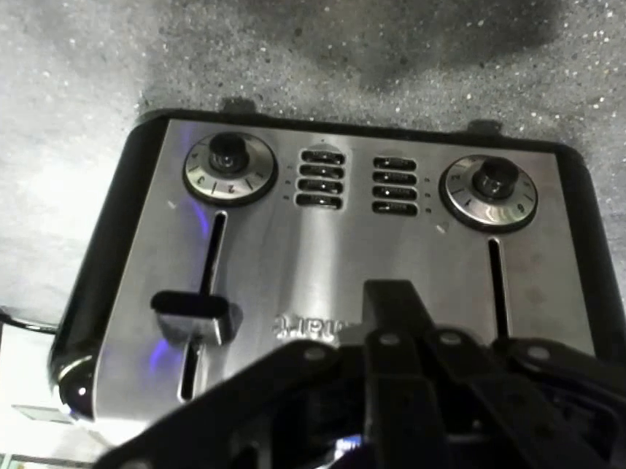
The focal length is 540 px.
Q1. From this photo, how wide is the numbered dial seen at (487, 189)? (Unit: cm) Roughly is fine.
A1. 5

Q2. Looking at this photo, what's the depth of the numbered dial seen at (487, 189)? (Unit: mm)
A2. 286

